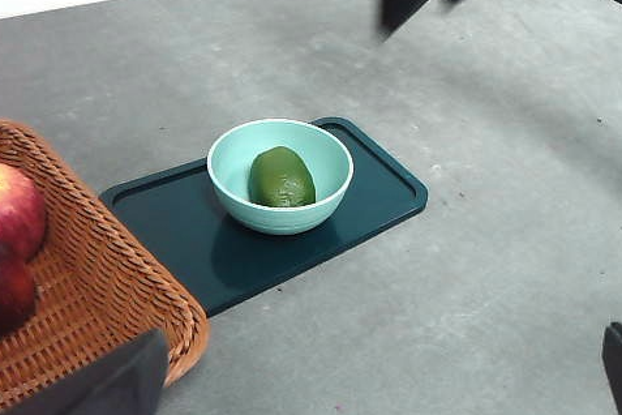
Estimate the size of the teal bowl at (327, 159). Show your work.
True size ≈ 12.0 cm
Opposite edges: (210, 176), (351, 176)
Apparent size = 351 - 210 = 141 px
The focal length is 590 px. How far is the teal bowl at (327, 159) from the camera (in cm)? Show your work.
Depth = focal length * true size / apparent size = 590 * 12.0 / 141 = 50.2 cm
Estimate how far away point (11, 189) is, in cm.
41.2
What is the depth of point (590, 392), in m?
0.450
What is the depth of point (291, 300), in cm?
46.9
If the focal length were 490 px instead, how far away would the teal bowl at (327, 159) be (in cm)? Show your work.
Depth = focal length * true size / apparent size = 490 * 12.0 / 141 = 41.7 cm
